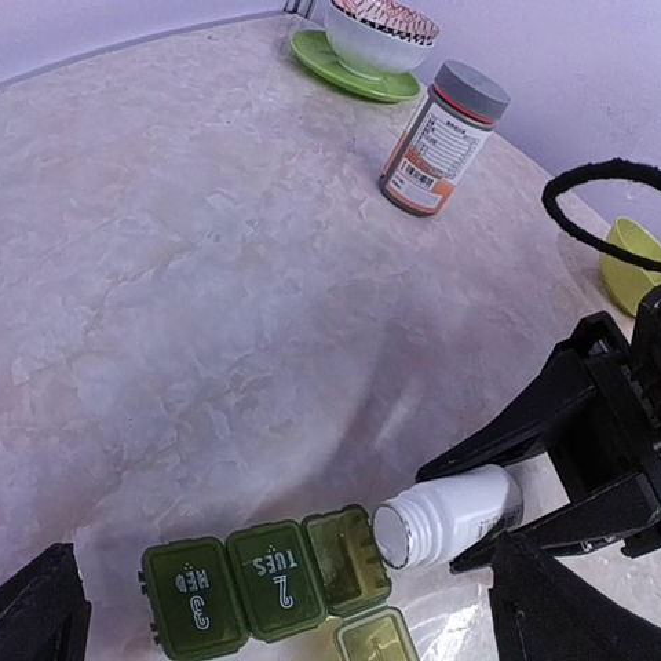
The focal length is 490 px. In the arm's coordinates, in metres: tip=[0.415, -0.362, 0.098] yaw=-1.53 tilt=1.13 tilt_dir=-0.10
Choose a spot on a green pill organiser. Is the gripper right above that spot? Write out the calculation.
Green pill organiser: at (269, 584)
Spot straight below the gripper: (230, 599)
Error right in the image ≈ 0.013 m
Error up in the image ≈ 0.006 m
Image right, in the arm's axes = (cos(yaw), sin(yaw)) = (cos(-1.53), sin(-1.53)) = (0.041, -0.999)
Image up, in the arm's axes = (-sin(yaw), cos(yaw)) = (0.999, 0.041)
Move = error right × image right + error up × image up = 0.013 × (0.041, -0.999) + 0.006 × (0.999, 0.041) = (0.007, -0.013) m
New position = tip + move = (0.415, -0.362) + (0.007, -0.013) = (0.422, -0.375) m
Length of the move = √(0.007² + (-0.013)²) = 0.015 m
Lined up (within 0.02 m)? 0.015 < 0.02, so yes
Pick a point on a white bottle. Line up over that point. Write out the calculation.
White bottle: at (424, 526)
Spot straight below the gripper: (230, 599)
Error right in the image ≈ 0.062 m
Error up in the image ≈ 0.022 m
Image right, in the arm's axes = (cos(yaw), sin(yaw)) = (cos(-1.53), sin(-1.53)) = (0.041, -0.999)
Image up, in the arm's axes = (-sin(yaw), cos(yaw)) = (0.999, 0.041)
Move = error right × image right + error up × image up = 0.062 × (0.041, -0.999) + 0.022 × (0.999, 0.041) = (0.025, -0.061) m
New position = tip + move = (0.415, -0.362) + (0.025, -0.061) = (0.440, -0.423) m
Length of the move = √(0.025² + (-0.061)²) = 0.066 m
Already lined up (within 0.02 m)? 0.066 ≥ 0.02, so no
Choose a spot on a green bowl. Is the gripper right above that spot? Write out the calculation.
Green bowl: at (630, 282)
Spot straight below the gripper: (230, 599)
Error right in the image ≈ 0.339 m
Error up in the image ≈ 0.226 m
Image right, in the arm's axes = (cos(yaw), sin(yaw)) = (cos(-1.53), sin(-1.53)) = (0.041, -0.999)
Image up, in the arm's axes = (-sin(yaw), cos(yaw)) = (0.999, 0.041)
Move = error right × image right + error up × image up = 0.339 × (0.041, -0.999) + 0.226 × (0.999, 0.041) = (0.240, -0.329) m
New position = tip + move = (0.415, -0.362) + (0.240, -0.329) = (0.655, -0.691) m
Length of the move = √(0.240² + (-0.329)²) = 0.407 m
Lined up (within 0.02 m)? 0.407 ≥ 0.02, so no
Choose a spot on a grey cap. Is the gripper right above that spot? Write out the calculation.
Grey cap: at (462, 83)
Spot straight below the gripper: (230, 599)
Error right in the image ≈ 0.113 m
Error up in the image ≈ 0.264 m
Image right, in the arm's axes = (cos(yaw), sin(yaw)) = (cos(-1.53), sin(-1.53)) = (0.041, -0.999)
Image up, in the arm's axes = (-sin(yaw), cos(yaw)) = (0.999, 0.041)
Move = error right × image right + error up × image up = 0.113 × (0.041, -0.999) + 0.264 × (0.999, 0.041) = (0.268, -0.102) m
New position = tip + move = (0.415, -0.362) + (0.268, -0.102) = (0.683, -0.464) m
Length of the move = √(0.268² + (-0.102)²) = 0.287 m
Lined up (within 0.02 m)? 0.287 ≥ 0.02, so no
